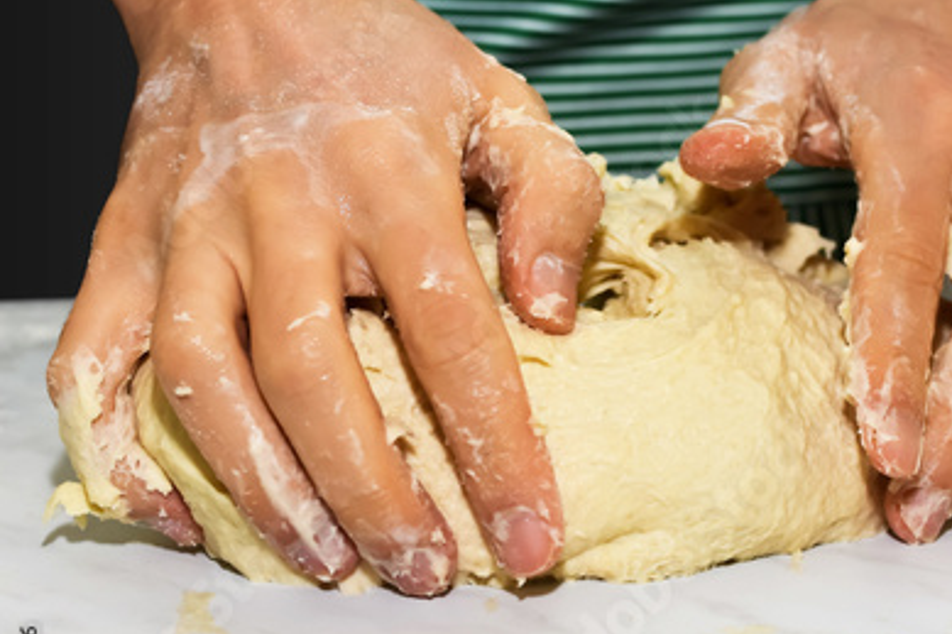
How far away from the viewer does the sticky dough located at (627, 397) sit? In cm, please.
Approximately 52.7 cm.
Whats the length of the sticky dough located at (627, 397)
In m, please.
Approximately 0.195 m.
